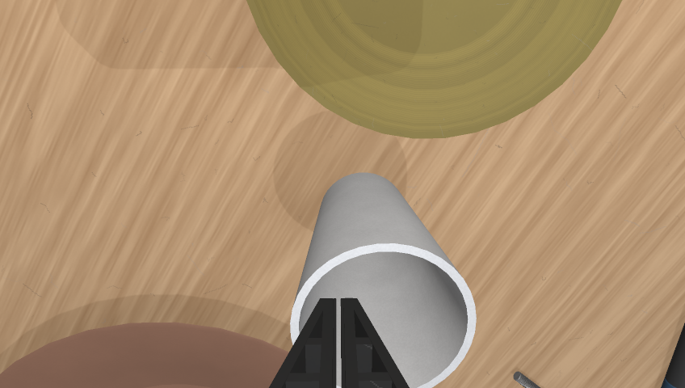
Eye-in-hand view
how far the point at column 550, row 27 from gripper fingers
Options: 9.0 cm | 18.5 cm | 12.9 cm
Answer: 18.5 cm
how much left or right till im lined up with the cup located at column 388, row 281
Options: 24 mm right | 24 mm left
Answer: 24 mm right
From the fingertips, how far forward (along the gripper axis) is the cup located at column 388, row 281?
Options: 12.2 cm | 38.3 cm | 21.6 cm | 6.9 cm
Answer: 12.2 cm
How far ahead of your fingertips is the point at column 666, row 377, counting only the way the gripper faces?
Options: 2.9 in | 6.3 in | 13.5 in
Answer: 6.3 in
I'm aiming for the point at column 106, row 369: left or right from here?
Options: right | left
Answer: left
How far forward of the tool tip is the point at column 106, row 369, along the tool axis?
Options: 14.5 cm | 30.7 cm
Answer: 14.5 cm
